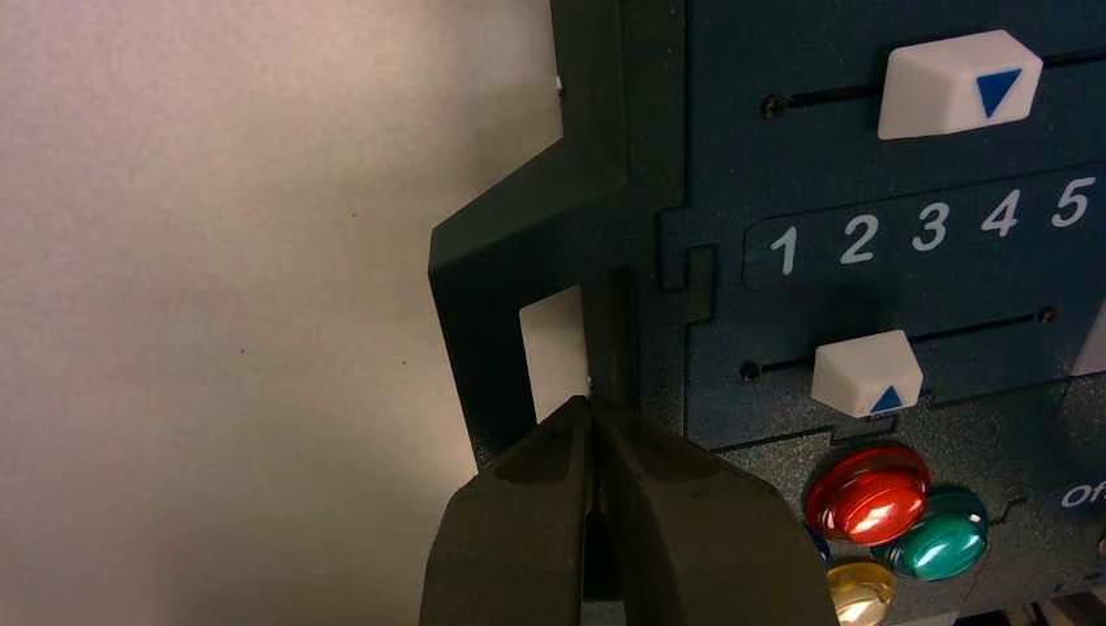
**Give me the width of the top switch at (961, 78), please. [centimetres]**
The span of the top switch at (961, 78) from edge to edge is 1.5 centimetres.

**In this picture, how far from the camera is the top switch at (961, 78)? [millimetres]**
From where the picture was taken, the top switch at (961, 78) is about 85 millimetres away.

